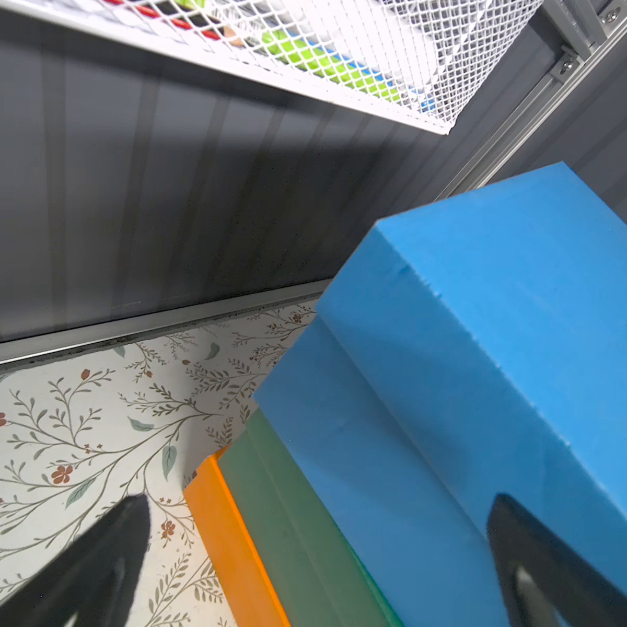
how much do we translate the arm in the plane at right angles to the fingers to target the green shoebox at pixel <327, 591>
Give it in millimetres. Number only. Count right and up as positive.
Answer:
(7, -126)
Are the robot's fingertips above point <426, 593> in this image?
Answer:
yes
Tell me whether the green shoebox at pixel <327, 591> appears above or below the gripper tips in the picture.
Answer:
below
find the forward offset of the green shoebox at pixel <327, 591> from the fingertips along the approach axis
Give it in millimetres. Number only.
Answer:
45
